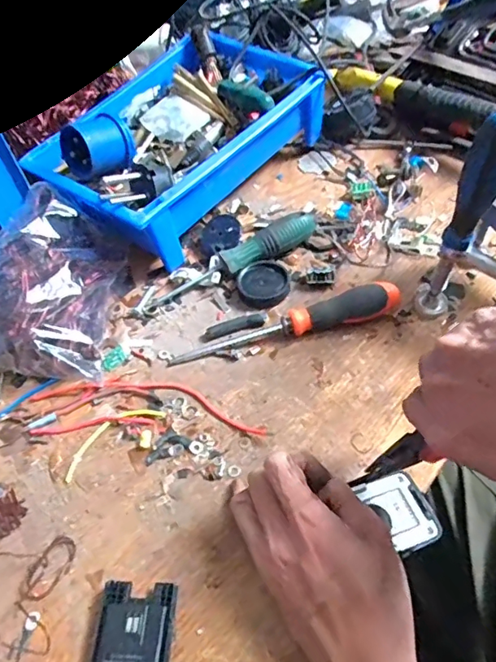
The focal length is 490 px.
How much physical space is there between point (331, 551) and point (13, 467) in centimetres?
28.0

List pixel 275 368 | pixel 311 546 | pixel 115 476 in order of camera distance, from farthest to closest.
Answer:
pixel 275 368 > pixel 115 476 > pixel 311 546

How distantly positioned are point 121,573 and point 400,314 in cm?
32.2

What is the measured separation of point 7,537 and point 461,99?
0.63 m

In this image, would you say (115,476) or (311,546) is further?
(115,476)

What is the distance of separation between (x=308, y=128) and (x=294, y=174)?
2.24 inches

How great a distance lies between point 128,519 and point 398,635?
207 millimetres

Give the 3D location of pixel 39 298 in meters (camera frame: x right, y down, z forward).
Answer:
(-0.190, -0.029, 0.447)

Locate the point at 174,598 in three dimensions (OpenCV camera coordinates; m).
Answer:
(-0.050, 0.182, 0.333)

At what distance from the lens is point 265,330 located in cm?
47.3

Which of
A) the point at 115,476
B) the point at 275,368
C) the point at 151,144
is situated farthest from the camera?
the point at 151,144

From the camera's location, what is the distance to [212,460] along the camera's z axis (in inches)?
15.66

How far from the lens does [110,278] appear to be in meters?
0.51

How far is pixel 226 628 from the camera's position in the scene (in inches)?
12.95

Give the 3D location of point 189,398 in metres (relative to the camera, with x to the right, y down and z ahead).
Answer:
(-0.052, 0.060, 0.435)

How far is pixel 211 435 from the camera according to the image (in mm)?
411

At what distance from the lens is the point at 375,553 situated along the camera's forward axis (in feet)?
0.96

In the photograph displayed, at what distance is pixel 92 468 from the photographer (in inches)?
16.03

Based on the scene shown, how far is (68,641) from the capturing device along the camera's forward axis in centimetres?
33.3

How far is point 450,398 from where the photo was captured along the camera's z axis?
0.24 m

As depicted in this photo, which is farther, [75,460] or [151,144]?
[151,144]

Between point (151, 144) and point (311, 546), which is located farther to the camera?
point (151, 144)

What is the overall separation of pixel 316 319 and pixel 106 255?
235 mm
